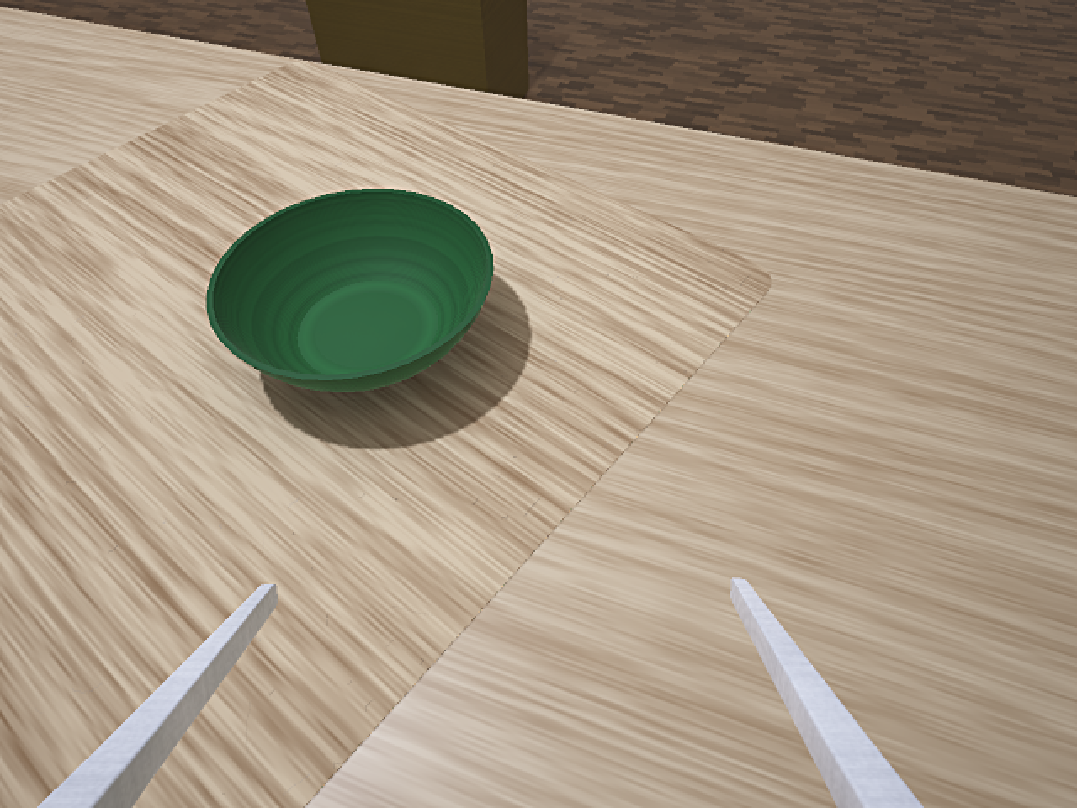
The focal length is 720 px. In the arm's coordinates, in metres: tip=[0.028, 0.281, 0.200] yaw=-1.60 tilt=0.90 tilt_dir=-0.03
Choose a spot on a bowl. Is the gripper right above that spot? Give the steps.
Bowl: at (350, 288)
Where the gripper would land if lowered straight down: (523, 734)
Offset right in the image ≈ -0.094 m
Offset up in the image ≈ 0.226 m
Image right, in the arm's axes = (cos(yaw), sin(yaw)) = (cos(-1.60), sin(-1.60)) = (-0.029, -1.000)
Image up, in the arm's axes = (-sin(yaw), cos(yaw)) = (1.000, -0.029)
Move = offset right · image right + offset up · image up = -0.094 · (-0.029, -1.000) + 0.226 · (1.000, -0.029) = (0.229, 0.087) m
Target = tip + move = (0.028, 0.281) + (0.229, 0.087) = (0.257, 0.368) m
Length of the move = √(0.229² + 0.087²) = 0.245 m
Lined up (within 0.02 m)? 0.245 ≥ 0.02, so no
